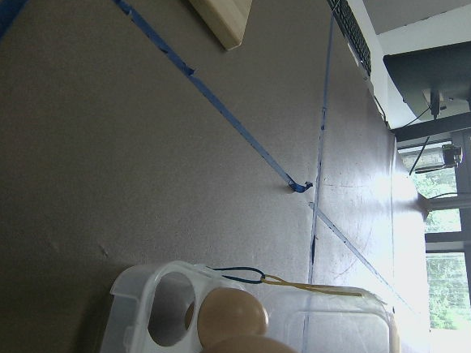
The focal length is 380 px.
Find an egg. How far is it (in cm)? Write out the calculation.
Pixel: (229, 312)
Opposite edges: (197, 320), (262, 306)
Size in the image = √((262 − 197)² + (320 − 306)²) = 66 px
Actual size ≈ 4.4 cm
Depth = focal length × actual size / size in the image = 380 × 4.4 / 66 = 25.3 cm
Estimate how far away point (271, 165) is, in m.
0.419
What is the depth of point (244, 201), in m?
0.364
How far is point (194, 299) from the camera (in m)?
0.245
